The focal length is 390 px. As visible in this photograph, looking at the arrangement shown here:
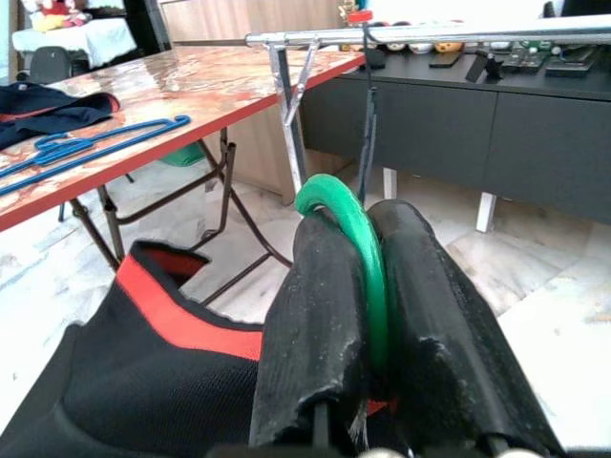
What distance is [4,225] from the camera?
49.5cm

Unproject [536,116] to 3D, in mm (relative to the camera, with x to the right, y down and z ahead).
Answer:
(590, -278, 978)

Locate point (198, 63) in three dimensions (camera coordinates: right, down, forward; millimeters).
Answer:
(-294, -442, 1044)

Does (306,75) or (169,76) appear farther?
(169,76)

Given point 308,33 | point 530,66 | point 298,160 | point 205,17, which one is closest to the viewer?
point 308,33

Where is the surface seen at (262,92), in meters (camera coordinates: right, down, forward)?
(-0.088, -0.268, 0.771)

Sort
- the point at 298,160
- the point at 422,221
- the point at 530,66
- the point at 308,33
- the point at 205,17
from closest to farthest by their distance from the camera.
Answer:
1. the point at 422,221
2. the point at 308,33
3. the point at 298,160
4. the point at 530,66
5. the point at 205,17

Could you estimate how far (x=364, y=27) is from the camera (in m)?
0.507

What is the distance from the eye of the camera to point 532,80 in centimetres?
100.3

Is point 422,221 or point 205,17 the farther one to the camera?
point 205,17

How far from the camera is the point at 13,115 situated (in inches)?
29.03

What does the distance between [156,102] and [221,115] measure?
0.191 meters

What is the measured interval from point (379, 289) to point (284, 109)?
28.54 inches

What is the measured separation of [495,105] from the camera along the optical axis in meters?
1.032

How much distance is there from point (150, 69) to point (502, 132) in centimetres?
99.5

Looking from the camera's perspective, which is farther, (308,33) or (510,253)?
(510,253)

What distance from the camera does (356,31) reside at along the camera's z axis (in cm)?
52.3

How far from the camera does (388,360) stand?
6.3 centimetres

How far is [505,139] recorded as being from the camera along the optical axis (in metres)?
1.061

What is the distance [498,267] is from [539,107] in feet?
1.696

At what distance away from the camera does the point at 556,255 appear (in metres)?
1.247

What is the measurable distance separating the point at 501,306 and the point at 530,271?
19.2cm

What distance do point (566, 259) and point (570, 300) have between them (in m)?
0.184
